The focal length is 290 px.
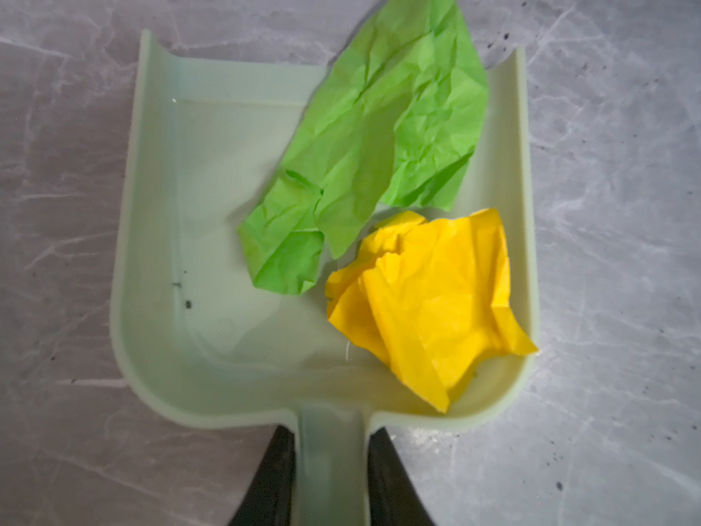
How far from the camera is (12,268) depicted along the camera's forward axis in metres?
0.101

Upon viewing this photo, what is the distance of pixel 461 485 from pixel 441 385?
2.10 inches

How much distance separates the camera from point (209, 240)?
0.335 ft

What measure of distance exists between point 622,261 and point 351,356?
0.350 feet

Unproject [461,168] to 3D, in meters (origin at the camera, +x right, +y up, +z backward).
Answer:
(0.037, 0.030, -0.101)

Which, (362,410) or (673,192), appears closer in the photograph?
(362,410)

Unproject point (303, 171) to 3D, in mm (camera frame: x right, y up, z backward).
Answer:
(-16, 29, -98)

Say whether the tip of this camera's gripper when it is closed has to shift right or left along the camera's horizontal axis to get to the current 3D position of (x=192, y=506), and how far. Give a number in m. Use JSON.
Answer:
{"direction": "left", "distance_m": 0.050}

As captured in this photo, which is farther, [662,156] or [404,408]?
[662,156]

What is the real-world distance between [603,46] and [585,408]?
0.127 meters

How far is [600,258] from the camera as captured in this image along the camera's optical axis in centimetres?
11.7

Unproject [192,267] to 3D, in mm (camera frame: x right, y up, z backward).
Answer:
(-56, -1, -101)

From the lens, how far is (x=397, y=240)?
0.095 meters

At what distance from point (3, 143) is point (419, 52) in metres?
0.155

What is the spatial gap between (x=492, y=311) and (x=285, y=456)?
0.068m

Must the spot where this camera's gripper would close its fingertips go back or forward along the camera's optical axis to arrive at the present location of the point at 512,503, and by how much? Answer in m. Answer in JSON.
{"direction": "forward", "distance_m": 0.019}

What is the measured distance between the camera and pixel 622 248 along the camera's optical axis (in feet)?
0.385

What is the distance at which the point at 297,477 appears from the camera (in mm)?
75

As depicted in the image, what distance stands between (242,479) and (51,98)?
0.497 feet

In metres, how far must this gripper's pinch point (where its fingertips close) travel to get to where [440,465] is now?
0.048

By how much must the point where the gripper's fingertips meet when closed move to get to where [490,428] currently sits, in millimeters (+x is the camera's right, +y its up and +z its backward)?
(59, -8, -19)

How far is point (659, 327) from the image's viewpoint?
0.388ft

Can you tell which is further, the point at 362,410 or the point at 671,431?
the point at 671,431

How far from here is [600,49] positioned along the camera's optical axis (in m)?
0.117

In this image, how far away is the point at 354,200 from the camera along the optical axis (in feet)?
0.309
